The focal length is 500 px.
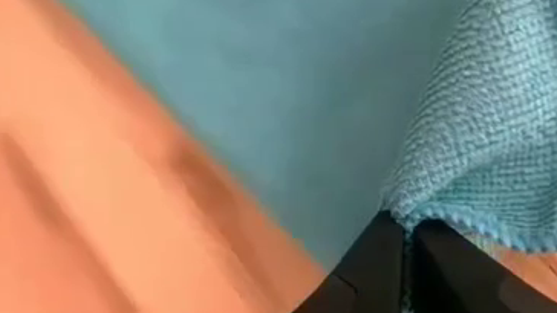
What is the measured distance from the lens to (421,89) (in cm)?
14.3

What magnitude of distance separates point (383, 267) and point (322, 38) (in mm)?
96

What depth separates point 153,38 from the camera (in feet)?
0.581

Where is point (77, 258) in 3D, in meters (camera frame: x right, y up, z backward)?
(-0.072, -0.037, -0.197)

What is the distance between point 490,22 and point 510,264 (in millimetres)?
77

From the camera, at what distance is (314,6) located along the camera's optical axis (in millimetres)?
154

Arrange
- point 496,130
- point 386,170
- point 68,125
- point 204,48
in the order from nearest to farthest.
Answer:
point 496,130 → point 386,170 → point 204,48 → point 68,125

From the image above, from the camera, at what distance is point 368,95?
0.150 m

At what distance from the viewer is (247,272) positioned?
171mm

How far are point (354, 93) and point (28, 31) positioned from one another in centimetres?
12.4

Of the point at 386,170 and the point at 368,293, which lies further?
the point at 386,170

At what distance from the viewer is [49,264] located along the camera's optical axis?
0.201 metres

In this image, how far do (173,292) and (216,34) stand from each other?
90mm

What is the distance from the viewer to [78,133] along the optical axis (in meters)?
0.192

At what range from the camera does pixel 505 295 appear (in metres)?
0.064

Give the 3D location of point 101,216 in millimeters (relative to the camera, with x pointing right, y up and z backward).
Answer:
(-62, -21, -191)

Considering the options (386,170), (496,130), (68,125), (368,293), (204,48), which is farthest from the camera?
(68,125)

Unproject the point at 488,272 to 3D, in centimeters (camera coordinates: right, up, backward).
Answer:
(3.2, -1.8, -7.1)

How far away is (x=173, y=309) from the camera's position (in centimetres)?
18.3

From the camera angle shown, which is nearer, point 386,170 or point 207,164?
point 386,170

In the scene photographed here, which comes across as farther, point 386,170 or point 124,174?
point 124,174

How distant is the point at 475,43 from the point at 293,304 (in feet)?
0.345

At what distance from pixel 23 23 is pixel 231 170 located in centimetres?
9.7
